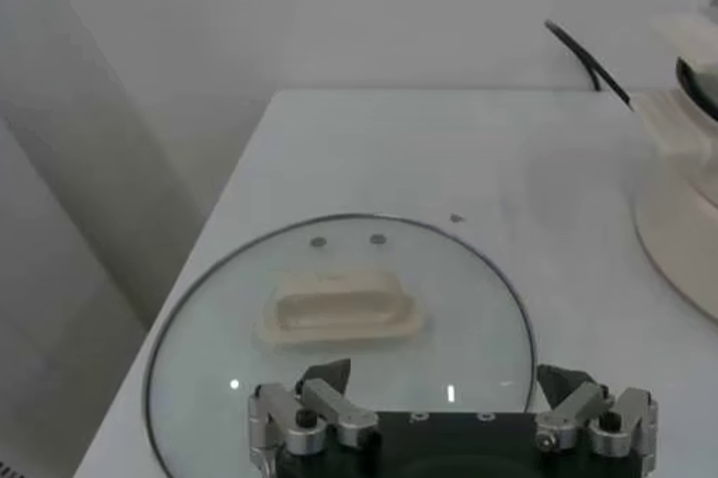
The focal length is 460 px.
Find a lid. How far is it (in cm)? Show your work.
Pixel: (450, 365)
Opposite edges: (146, 422), (505, 278)
Span in pixels = √((505 − 146)² + (422 − 278)²) = 387 px
Real span ≈ 28.7 cm
Depth = focal length × real span / span in pixels = 460 × 28.7 / 387 = 34.1 cm
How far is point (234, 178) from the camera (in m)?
0.499
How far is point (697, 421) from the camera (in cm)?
31.2
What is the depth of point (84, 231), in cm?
80.3
